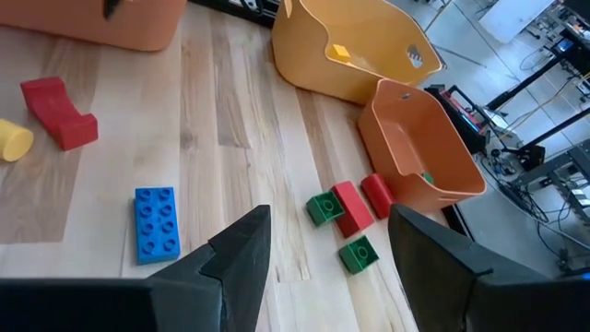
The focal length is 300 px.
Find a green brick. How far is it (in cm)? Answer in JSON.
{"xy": [359, 256], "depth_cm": 33.3}
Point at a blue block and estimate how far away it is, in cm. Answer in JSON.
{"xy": [157, 225], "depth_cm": 25.4}
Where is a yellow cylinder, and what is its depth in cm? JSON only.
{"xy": [15, 135], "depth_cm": 23.1}
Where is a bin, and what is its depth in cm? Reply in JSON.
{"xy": [415, 146], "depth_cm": 53.9}
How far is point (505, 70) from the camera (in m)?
4.285
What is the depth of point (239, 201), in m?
0.326
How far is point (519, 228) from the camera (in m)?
2.353
